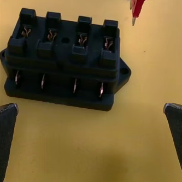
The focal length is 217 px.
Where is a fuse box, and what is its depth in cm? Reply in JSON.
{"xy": [64, 67], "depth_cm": 12.2}
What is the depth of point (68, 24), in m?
0.136
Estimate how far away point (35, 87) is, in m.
0.131
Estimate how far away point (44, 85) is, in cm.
13.1
